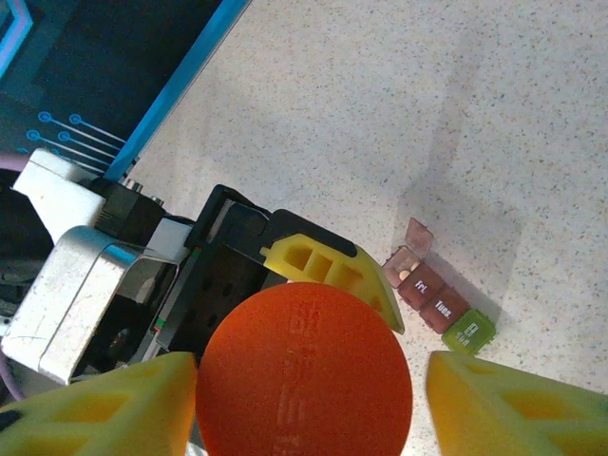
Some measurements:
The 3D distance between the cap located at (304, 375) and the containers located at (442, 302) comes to 28.3 cm.
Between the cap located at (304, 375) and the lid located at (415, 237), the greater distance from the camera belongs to the lid.
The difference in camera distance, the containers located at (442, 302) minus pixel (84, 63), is -24.2 cm.
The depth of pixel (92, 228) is 11.6 cm.
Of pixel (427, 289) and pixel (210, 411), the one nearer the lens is pixel (210, 411).
